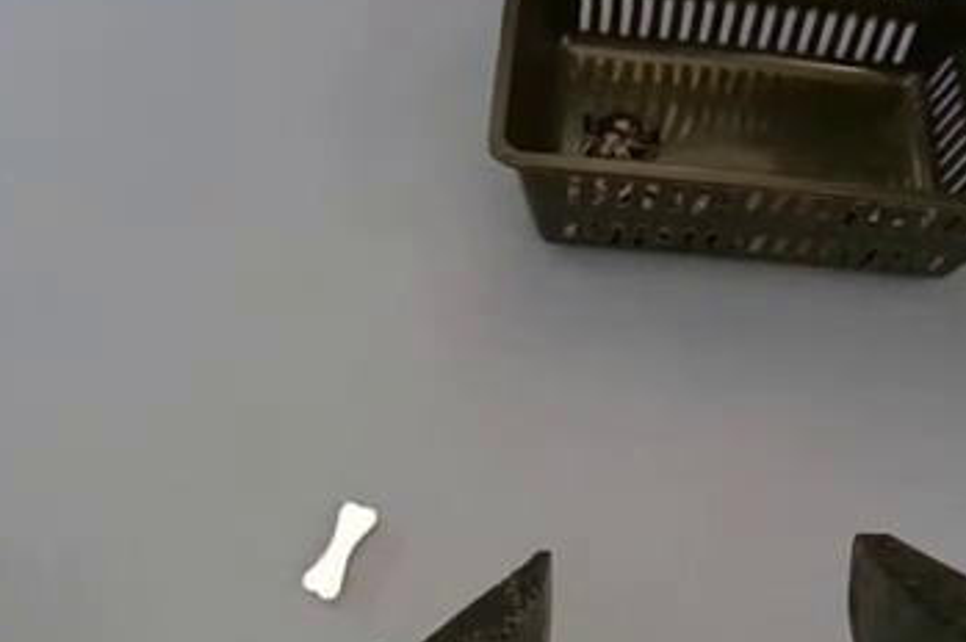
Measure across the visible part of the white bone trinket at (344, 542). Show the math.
Real size ≈ 2.6 cm
Opposite edges: (316, 597), (364, 504)
Apparent size = √((364 - 316)² + (597 - 504)²) = 105 px
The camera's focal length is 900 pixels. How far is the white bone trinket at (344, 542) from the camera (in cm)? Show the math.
Distance from the camera = focal length × real size / apparent size = 900 × 2.6 / 105 = 22.3 cm
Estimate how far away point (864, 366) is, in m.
0.27
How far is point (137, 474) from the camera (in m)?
0.24
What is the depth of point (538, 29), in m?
0.27
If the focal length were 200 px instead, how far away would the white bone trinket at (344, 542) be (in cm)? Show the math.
Distance from the camera = focal length × real size / apparent size = 200 × 2.6 / 105 = 5.0 cm
